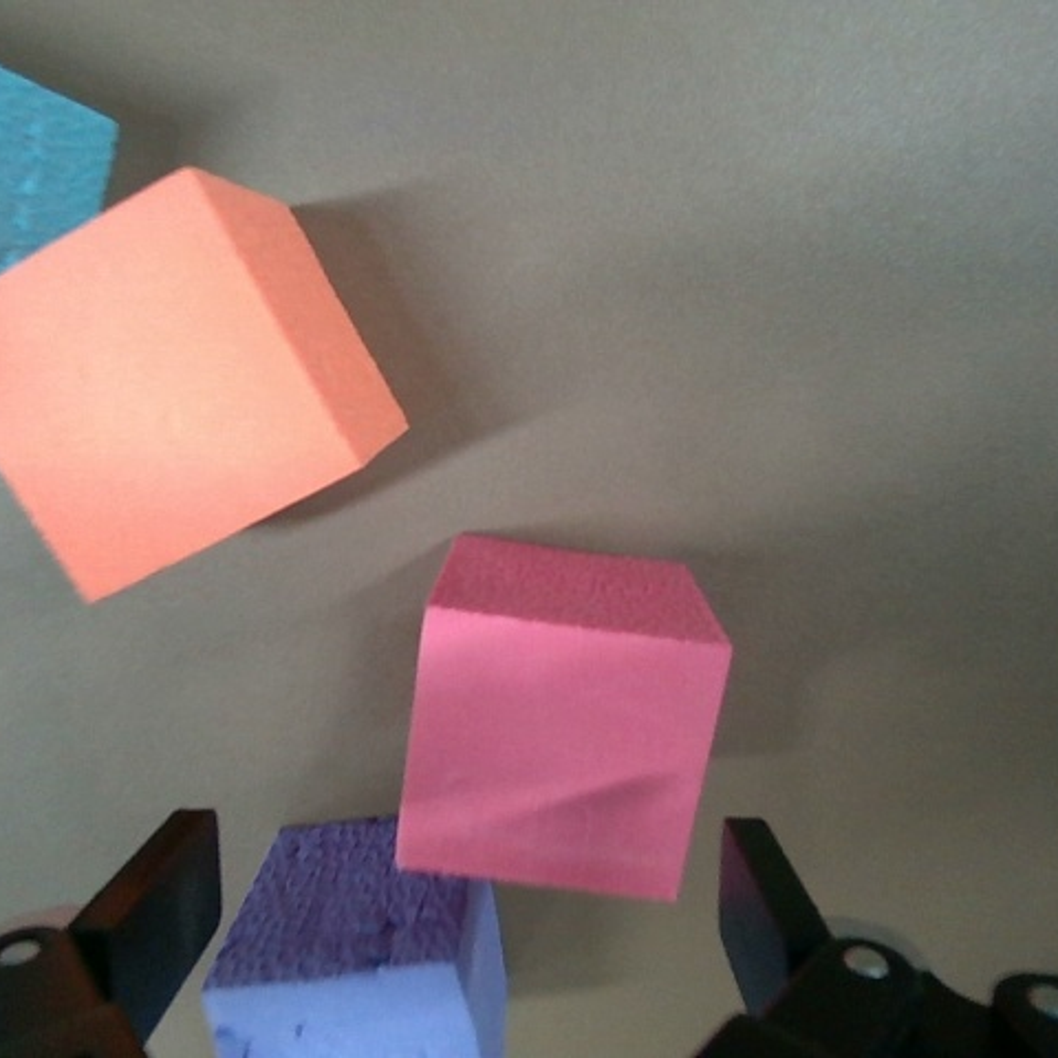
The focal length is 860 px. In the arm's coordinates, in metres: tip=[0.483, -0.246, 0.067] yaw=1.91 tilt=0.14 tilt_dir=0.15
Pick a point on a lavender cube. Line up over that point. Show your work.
Lavender cube: at (355, 953)
Spot straight below the gripper: (476, 829)
Error right in the picture ≈ -0.029 m
Error up in the picture ≈ -0.035 m
Picture right, in the arm's axes = (cos(yaw), sin(yaw)) = (cos(1.91), sin(1.91)) = (-0.333, 0.943)
Picture up, in the arm's axes = (-sin(yaw), cos(yaw)) = (-0.943, -0.333)
Move = error right * picture right + error up * picture up = -0.029 * (-0.333, 0.943) + (-0.035) * (-0.943, -0.333) = (0.043, -0.016) m
Goal = tip + move = (0.483, -0.246) + (0.043, -0.016) = (0.526, -0.262) m
Length of the move = sqrt(0.043^2 + (-0.016)^2) = 0.046 m
Lined up before moving (within 0.02 m)? 0.046 >= 0.02, so no
